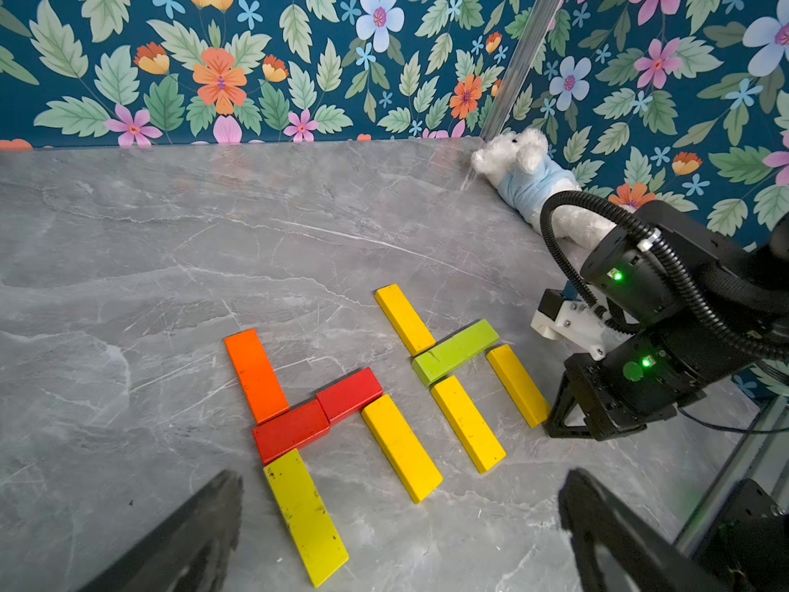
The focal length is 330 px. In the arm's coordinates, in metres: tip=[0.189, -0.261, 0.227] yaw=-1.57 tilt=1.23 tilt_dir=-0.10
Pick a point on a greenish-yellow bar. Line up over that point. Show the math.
Greenish-yellow bar: pixel (306, 514)
Spot straight below the gripper: (330, 568)
Error right in the picture ≈ -0.023 m
Error up in the picture ≈ 0.030 m
Picture right, in the arm's axes = (cos(yaw), sin(yaw)) = (cos(-1.57), sin(-1.57)) = (0.001, -1.000)
Picture up, in the arm's axes = (-sin(yaw), cos(yaw)) = (1.000, 0.001)
Move = error right × picture right + error up × picture up = -0.023 × (0.001, -1.000) + 0.030 × (1.000, 0.001) = (0.030, 0.023) m
Target = tip + move = (0.189, -0.261) + (0.030, 0.023) = (0.219, -0.238) m
Length of the move = √(0.030² + 0.023²) = 0.038 m
Lined up to begin with (within 0.02 m)? 0.038 ≥ 0.02, so no
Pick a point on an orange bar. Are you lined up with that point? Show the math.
Orange bar: pixel (256, 375)
Spot straight below the gripper: (330, 568)
Error right in the picture ≈ -0.090 m
Error up in the picture ≈ 0.131 m
Picture right, in the arm's axes = (cos(yaw), sin(yaw)) = (cos(-1.57), sin(-1.57)) = (0.001, -1.000)
Picture up, in the arm's axes = (-sin(yaw), cos(yaw)) = (1.000, 0.001)
Move = error right × picture right + error up × picture up = -0.090 × (0.001, -1.000) + 0.131 × (1.000, 0.001) = (0.131, 0.090) m
Target = tip + move = (0.189, -0.261) + (0.131, 0.090) = (0.320, -0.171) m
Length of the move = √(0.131² + 0.090²) = 0.159 m
Lined up (within 0.02 m)? 0.159 ≥ 0.02, so no
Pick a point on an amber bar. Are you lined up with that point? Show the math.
Amber bar: pixel (401, 447)
Spot straight below the gripper: (330, 568)
Error right in the picture ≈ 0.051 m
Error up in the picture ≈ 0.085 m
Picture right, in the arm's axes = (cos(yaw), sin(yaw)) = (cos(-1.57), sin(-1.57)) = (0.001, -1.000)
Picture up, in the arm's axes = (-sin(yaw), cos(yaw)) = (1.000, 0.001)
Move = error right × picture right + error up × picture up = 0.051 × (0.001, -1.000) + 0.085 × (1.000, 0.001) = (0.085, -0.051) m
Target = tip + move = (0.189, -0.261) + (0.085, -0.051) = (0.274, -0.312) m
Length of the move = √(0.085² + (-0.051)²) = 0.099 m
Lined up (within 0.02 m)? 0.099 ≥ 0.02, so no
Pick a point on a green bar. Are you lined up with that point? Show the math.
Green bar: pixel (455, 351)
Spot straight below the gripper: (330, 568)
Error right in the picture ≈ 0.113 m
Error up in the picture ≈ 0.193 m
Picture right, in the arm's axes = (cos(yaw), sin(yaw)) = (cos(-1.57), sin(-1.57)) = (0.001, -1.000)
Picture up, in the arm's axes = (-sin(yaw), cos(yaw)) = (1.000, 0.001)
Move = error right × picture right + error up × picture up = 0.113 × (0.001, -1.000) + 0.193 × (1.000, 0.001) = (0.193, -0.113) m
Target = tip + move = (0.189, -0.261) + (0.193, -0.113) = (0.382, -0.374) m
Length of the move = √(0.193² + (-0.113)²) = 0.224 m
Lined up (within 0.02 m)? 0.224 ≥ 0.02, so no
